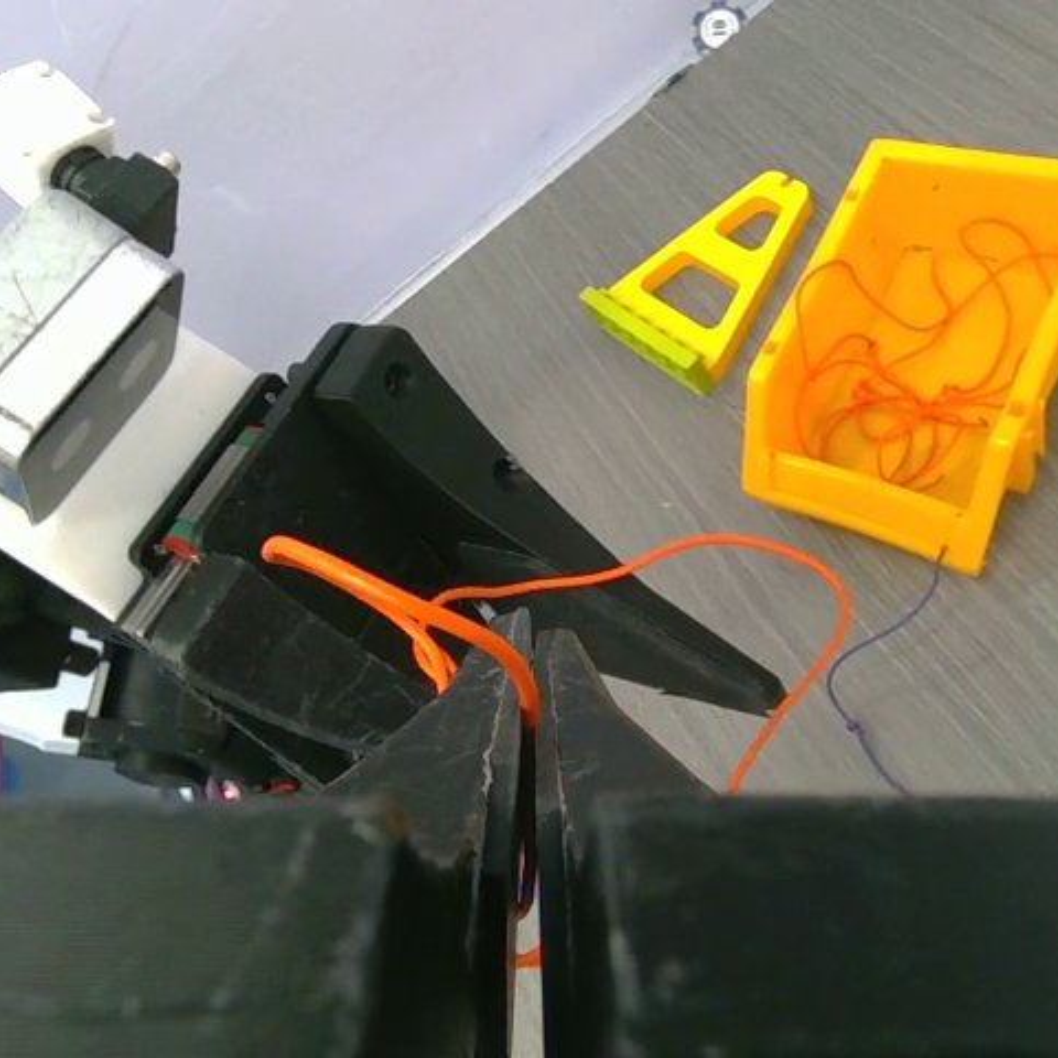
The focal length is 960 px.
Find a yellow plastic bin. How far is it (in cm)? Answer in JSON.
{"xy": [962, 276], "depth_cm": 49.4}
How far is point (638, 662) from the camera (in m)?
0.221
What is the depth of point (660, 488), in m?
0.537
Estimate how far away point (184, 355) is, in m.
0.190
